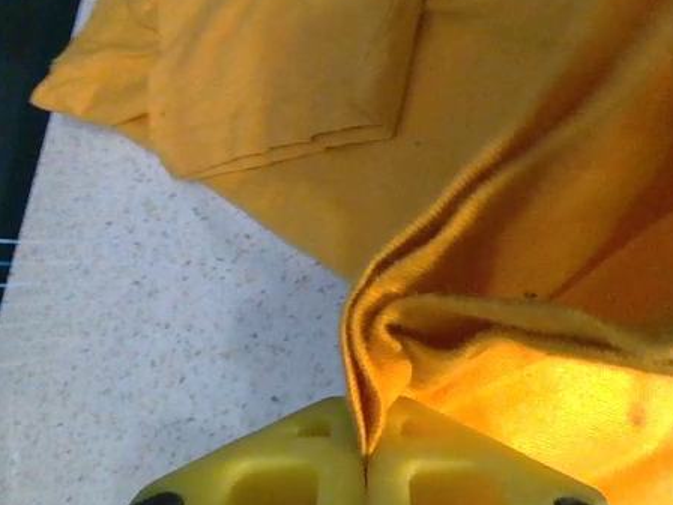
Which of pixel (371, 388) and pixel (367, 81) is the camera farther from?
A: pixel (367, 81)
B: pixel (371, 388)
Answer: A
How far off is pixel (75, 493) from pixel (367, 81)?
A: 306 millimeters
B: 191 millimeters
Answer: A
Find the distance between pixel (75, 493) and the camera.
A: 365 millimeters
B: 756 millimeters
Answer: A
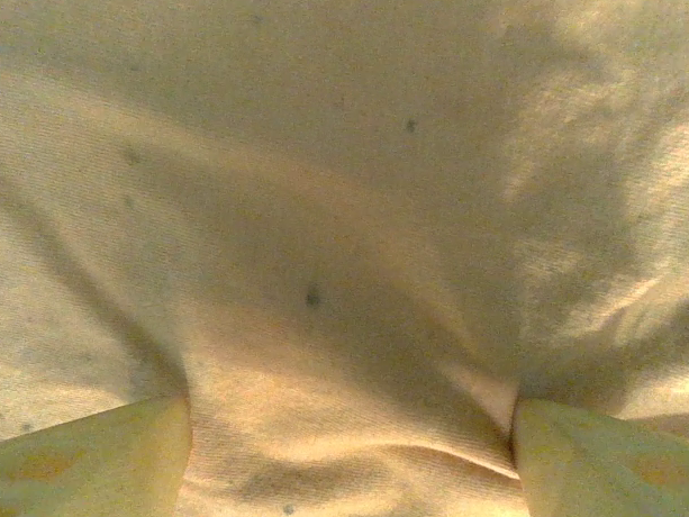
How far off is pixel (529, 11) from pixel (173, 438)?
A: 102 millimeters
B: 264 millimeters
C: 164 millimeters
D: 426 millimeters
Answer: A
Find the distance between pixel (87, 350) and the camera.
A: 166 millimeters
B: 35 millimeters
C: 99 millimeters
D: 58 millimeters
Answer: C
